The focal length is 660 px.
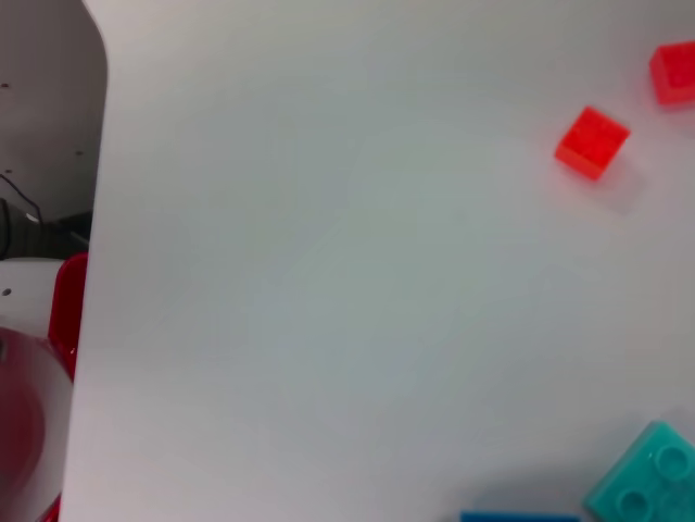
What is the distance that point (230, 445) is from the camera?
8.11 inches

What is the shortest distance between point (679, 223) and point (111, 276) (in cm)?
18.5

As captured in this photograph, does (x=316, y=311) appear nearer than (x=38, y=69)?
Yes

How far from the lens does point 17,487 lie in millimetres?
633

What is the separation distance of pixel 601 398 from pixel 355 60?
0.454ft

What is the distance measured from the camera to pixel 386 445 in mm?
201

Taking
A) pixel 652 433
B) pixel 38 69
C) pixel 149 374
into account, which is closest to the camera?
pixel 652 433

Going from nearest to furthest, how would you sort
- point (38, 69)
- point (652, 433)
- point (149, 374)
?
point (652, 433), point (149, 374), point (38, 69)

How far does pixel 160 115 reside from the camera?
0.775 feet

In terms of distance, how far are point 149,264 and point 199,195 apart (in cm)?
2.9

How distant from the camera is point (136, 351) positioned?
0.712 feet

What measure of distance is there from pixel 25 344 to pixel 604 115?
0.631 meters

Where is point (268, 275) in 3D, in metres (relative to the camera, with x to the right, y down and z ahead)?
(-0.028, 0.004, 0.218)

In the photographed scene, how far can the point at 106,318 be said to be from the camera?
22.1 cm

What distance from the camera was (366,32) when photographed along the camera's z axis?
235 mm

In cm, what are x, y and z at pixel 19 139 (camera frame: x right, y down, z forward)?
(-44.3, -16.3, 87.7)

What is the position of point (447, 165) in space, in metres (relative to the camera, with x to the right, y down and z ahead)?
(0.031, -0.033, 0.220)

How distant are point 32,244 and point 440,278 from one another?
42.32 inches

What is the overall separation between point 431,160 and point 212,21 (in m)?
0.097

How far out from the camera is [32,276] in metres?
0.845

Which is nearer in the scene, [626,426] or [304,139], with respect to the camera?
[626,426]

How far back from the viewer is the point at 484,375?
0.202m

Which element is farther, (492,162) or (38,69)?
(38,69)
